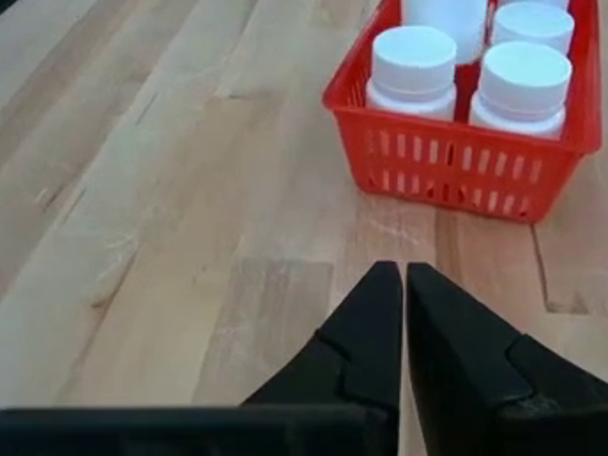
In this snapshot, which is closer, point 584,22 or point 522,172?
point 522,172

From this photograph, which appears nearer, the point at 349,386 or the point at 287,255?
the point at 349,386

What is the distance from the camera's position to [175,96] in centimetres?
35.0

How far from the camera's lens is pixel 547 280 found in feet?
0.77

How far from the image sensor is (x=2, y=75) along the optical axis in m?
0.38

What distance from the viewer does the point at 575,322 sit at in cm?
22.0

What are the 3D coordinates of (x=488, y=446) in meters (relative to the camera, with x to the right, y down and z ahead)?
(0.020, 0.024, 0.062)

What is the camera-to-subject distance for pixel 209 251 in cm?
26.0

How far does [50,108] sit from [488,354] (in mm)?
337

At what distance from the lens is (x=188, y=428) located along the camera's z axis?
0.114ft

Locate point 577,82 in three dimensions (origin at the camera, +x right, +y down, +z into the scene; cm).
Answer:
(12.3, -6.6, 24.4)

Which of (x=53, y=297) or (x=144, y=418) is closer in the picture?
(x=144, y=418)

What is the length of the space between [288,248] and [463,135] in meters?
0.09

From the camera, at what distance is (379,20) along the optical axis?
29.5 centimetres

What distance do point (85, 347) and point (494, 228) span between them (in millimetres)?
178

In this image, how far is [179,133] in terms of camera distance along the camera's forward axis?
0.32 m

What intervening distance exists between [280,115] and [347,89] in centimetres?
8.6

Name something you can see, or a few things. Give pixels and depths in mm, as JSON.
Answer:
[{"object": "red basket", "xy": [469, 165], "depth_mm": 233}]
